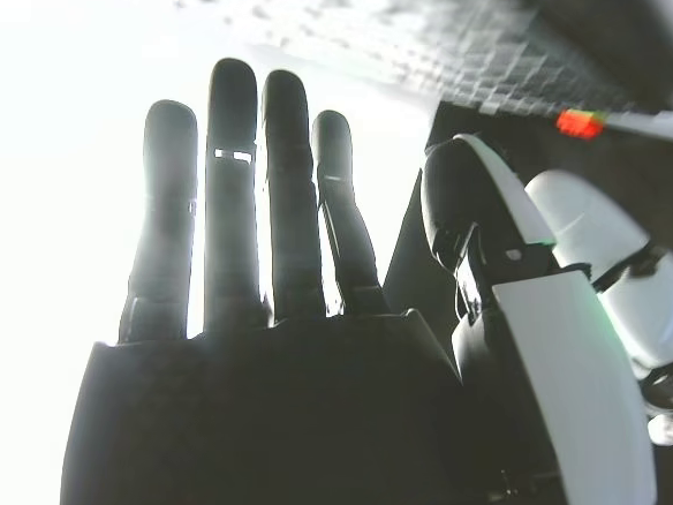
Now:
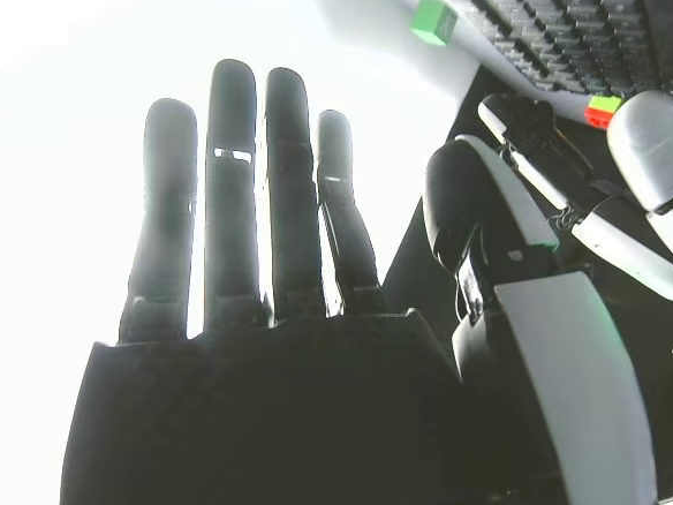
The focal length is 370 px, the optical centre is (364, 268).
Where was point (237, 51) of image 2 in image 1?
hidden
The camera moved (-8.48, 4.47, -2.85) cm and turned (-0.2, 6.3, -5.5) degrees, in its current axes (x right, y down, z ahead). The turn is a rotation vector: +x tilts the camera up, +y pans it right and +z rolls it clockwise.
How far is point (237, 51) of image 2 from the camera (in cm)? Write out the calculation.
In image 1: hidden, so can't triangulate
Depth ≈ 34.4 cm
